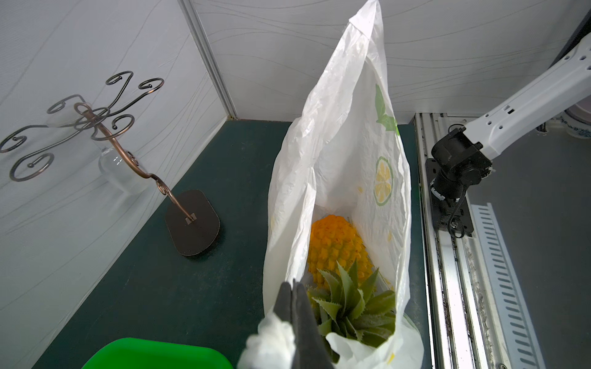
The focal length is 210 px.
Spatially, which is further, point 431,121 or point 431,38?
point 431,121

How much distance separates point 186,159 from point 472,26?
2.904 ft

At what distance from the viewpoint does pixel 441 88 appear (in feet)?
2.004

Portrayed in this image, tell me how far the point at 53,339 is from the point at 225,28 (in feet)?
2.830

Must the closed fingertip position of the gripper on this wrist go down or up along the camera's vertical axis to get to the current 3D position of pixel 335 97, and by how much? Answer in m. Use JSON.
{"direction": "up", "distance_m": 0.116}

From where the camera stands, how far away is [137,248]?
1.800ft

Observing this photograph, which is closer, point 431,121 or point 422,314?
point 422,314

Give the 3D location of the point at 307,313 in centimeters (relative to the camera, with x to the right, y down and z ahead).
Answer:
(0.5, 4.5, 7.3)

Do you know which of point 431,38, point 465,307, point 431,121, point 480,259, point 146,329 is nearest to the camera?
point 465,307

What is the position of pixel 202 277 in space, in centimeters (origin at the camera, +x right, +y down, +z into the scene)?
(-20.2, 21.1, 46.7)

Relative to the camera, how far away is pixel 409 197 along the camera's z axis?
199 millimetres

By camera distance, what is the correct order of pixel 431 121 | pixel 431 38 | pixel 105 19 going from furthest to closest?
1. pixel 431 121
2. pixel 431 38
3. pixel 105 19

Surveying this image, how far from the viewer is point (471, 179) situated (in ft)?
1.231

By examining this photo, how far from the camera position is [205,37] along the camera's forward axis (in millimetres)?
714

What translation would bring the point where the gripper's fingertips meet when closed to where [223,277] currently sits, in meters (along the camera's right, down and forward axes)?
(-0.152, 0.156, 0.364)

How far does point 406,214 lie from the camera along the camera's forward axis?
7.80 inches

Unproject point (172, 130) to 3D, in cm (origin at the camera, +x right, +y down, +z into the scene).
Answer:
(-38.4, -14.4, 66.6)

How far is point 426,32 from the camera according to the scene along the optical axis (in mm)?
532

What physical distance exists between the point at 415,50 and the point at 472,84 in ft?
0.617

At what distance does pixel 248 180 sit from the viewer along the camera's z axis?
24.87 inches

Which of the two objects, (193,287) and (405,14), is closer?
(193,287)

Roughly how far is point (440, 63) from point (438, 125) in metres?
0.164

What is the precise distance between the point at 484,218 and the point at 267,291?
0.508 metres

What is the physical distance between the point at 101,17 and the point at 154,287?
1.919 feet

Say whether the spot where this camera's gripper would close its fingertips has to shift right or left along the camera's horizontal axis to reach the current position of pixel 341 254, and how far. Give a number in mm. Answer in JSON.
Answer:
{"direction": "right", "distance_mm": 80}

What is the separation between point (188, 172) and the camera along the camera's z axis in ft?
2.304

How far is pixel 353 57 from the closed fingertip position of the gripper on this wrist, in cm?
18.1
